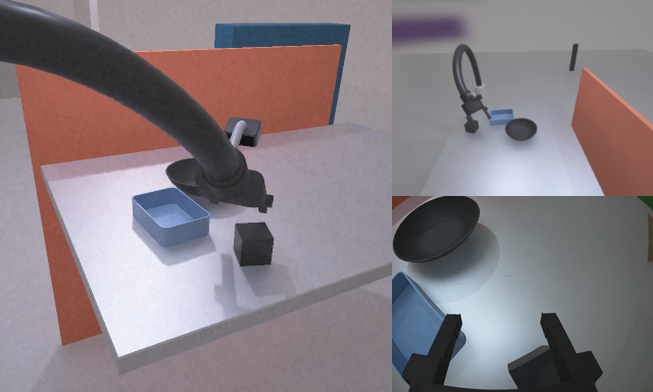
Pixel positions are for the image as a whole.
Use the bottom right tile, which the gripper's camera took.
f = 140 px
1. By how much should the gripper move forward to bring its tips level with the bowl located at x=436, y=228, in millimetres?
Approximately 173 mm.
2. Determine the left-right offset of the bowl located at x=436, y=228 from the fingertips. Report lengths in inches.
5.1 in to the left to line up with the bowl located at x=436, y=228.
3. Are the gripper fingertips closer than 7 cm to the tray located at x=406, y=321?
No
